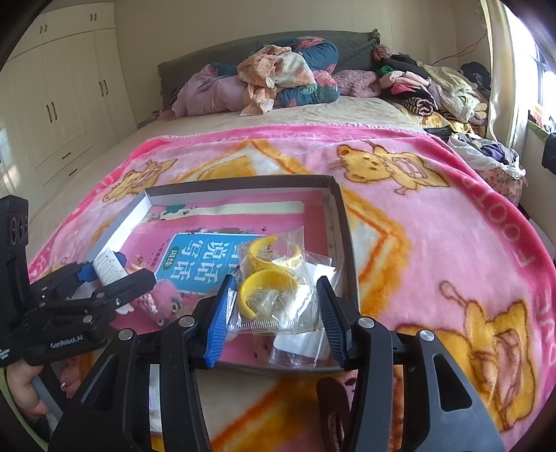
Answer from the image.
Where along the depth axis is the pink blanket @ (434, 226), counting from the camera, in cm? I'd say 21.7 cm.
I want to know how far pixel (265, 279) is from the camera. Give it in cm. Depth: 12.6 cm.
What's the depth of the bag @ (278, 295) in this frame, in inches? Its depth is about 4.7 in.
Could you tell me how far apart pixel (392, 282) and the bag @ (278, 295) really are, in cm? About 11.9 cm, straight-line.
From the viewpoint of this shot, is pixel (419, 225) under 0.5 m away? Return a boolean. True
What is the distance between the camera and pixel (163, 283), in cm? Around 16.3 cm.
